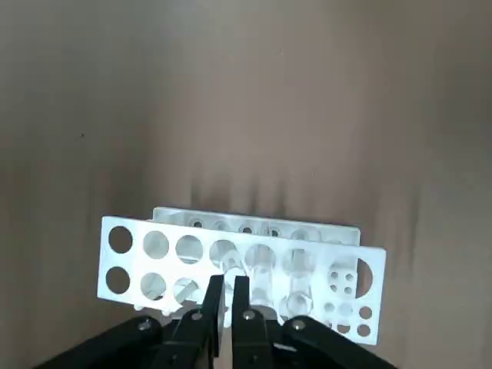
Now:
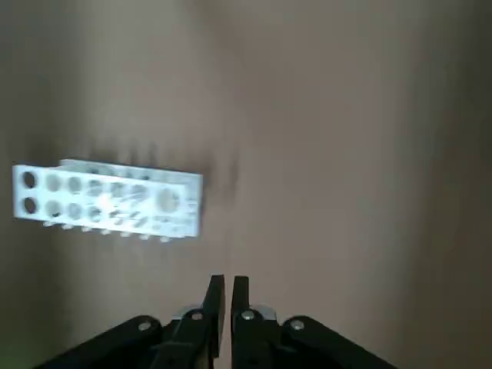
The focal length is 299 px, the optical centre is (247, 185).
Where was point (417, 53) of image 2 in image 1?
out of view
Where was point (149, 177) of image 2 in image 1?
[278, 232]
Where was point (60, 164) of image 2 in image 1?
[153, 214]
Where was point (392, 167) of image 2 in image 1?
out of view
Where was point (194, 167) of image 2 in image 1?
[346, 216]
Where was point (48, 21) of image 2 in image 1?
[150, 30]
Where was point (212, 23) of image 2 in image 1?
[374, 10]
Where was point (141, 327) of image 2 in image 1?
on the gripper
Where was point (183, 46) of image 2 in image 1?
[330, 45]
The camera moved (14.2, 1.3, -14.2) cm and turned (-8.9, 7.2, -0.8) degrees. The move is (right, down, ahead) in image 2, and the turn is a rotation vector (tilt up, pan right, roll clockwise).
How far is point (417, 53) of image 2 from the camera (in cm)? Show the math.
In image 1: out of view, so can't triangulate
Depth ≈ 41.1 cm
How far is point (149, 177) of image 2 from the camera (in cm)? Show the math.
In image 1: (278, 232)
Lens distortion: small
With the camera's turn undone = (278, 232) rotated by (8.9, -7.2, 0.8) degrees = (240, 185)
Parallax in x = 240 - 149 = 91 px
Pixels from centre = 240 - 247 = -7 px
Depth = (focal length * move right - pixels from centre * move ahead) / parallax = (299 * 14.2 - (-7) * (-14.2)) / 91 = (4245.8 - 99.4) / 91 = 4146.4 / 91 = 45.6 cm
